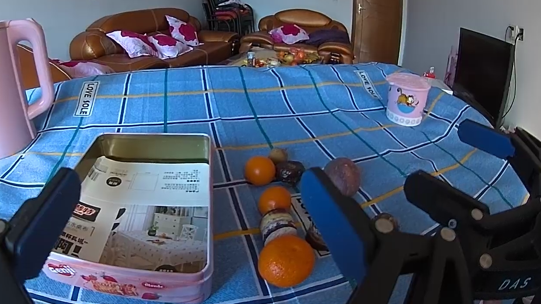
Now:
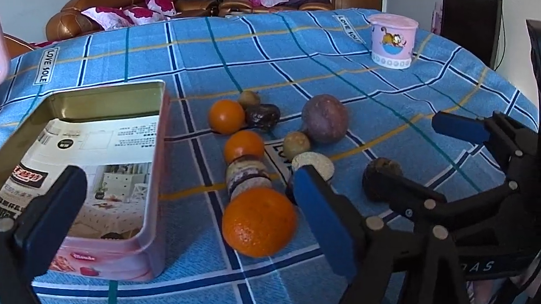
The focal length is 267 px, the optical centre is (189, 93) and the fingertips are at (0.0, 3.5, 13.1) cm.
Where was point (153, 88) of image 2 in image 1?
[198, 140]
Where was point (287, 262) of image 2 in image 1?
[304, 291]
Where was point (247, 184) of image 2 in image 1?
[278, 232]
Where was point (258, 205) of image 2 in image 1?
[288, 249]
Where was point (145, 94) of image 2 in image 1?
[189, 144]
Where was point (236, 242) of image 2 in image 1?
[269, 275]
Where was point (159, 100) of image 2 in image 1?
[203, 152]
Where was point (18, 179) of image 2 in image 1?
[75, 213]
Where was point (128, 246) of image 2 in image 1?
[194, 278]
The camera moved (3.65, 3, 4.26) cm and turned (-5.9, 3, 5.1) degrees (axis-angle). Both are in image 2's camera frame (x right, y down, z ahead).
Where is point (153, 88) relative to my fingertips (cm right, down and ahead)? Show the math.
Same point in image 1: (198, 140)
Lens distortion: small
Corrected for the turn = (198, 140) rotated by (5.9, -3, -5.1) degrees = (187, 112)
Shift in x = 187 - 153 = 34 px
Pixels from centre = 187 - 189 = -2 px
Depth = (focal length × move right - pixels from centre × move ahead) / shift = (267 × 3.65 - (-2) × 4.26) / 34 = (974.55 - (-8.52)) / 34 = 983.07 / 34 = 28.9 cm
Right of the camera = (x - centre x) × depth / focal length = (153 - 189) × 28.9 / 267 = -3.9 cm
Down from the camera = (y - centre y) × depth / focal length = (88 - 93) × 28.9 / 267 = -0.5 cm
Offset = (right, down, depth) - fingertips = (-3.9, -0.5, 28.9) - (0.0, 3.5, 13.1) = (-3.9, -4.0, 15.8) cm
Would closing now pinch that exact spot? no
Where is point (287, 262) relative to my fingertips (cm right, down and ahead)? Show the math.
Same point in image 1: (304, 291)
Lens distortion: too large to triangulate
Estimated depth ≈ 13.0 cm
Right of the camera ≈ 6.0 cm
Down from the camera ≈ 10.2 cm
Offset = (right, down, depth) - fingertips = (6.0, 10.2, 13.0) - (0.0, 3.5, 13.1) = (6.0, 6.7, -0.1) cm
Would closing now pinch that exact spot? no
